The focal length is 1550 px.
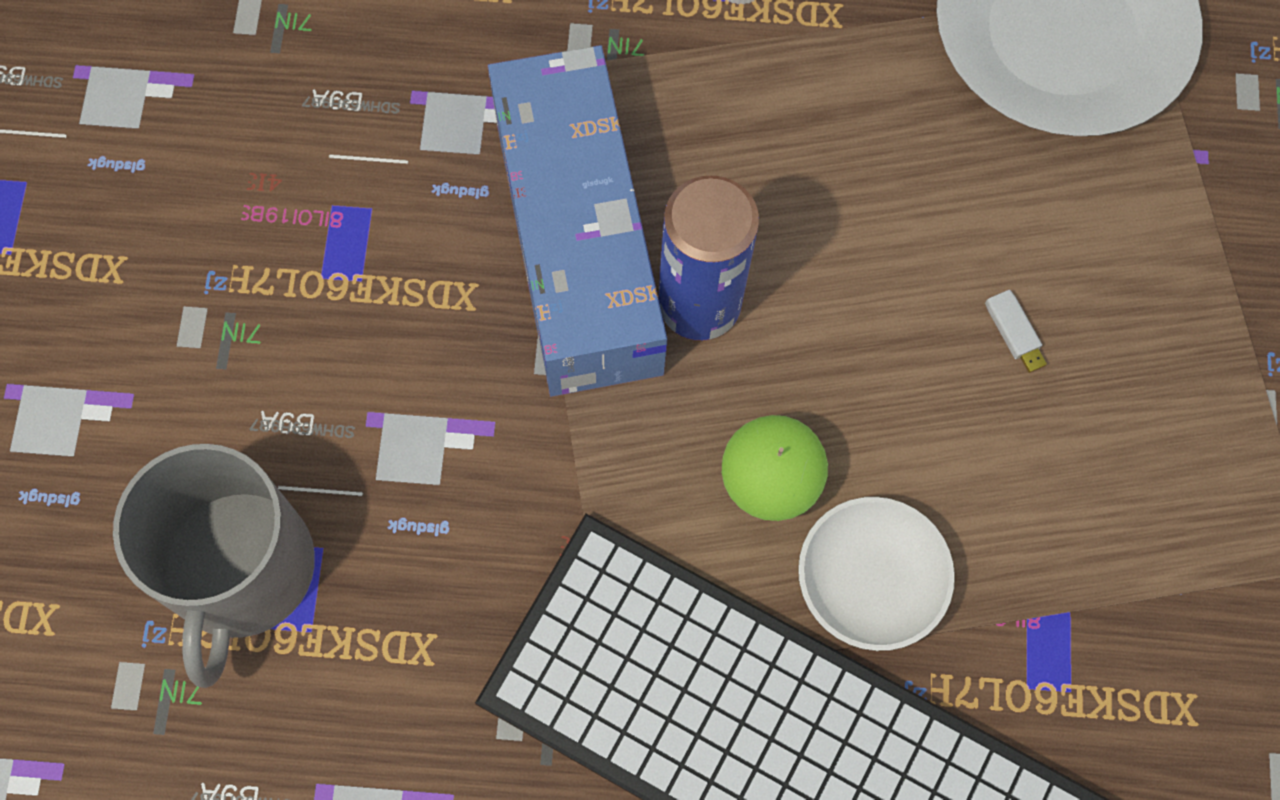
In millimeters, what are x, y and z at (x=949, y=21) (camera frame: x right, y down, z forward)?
(208, -254, 1042)

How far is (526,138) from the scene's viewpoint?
0.954 m

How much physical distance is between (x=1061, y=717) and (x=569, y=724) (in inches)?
11.45

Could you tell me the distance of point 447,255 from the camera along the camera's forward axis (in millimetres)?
1005

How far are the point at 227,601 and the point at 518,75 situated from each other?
0.368 m

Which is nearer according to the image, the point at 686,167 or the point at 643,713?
the point at 643,713

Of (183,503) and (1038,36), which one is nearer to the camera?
(183,503)

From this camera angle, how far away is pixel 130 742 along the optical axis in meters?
0.905

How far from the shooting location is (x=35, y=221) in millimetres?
1007

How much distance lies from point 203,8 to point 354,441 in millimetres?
330

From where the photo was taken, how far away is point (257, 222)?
1.010m

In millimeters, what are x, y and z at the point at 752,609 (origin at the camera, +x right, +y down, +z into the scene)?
(67, 124, 919)

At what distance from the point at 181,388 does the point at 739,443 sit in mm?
352

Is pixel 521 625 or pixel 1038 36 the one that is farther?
pixel 1038 36

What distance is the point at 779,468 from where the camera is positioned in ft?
2.957

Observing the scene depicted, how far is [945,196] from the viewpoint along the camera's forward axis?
3.349 ft

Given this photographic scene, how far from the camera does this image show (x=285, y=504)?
874 millimetres
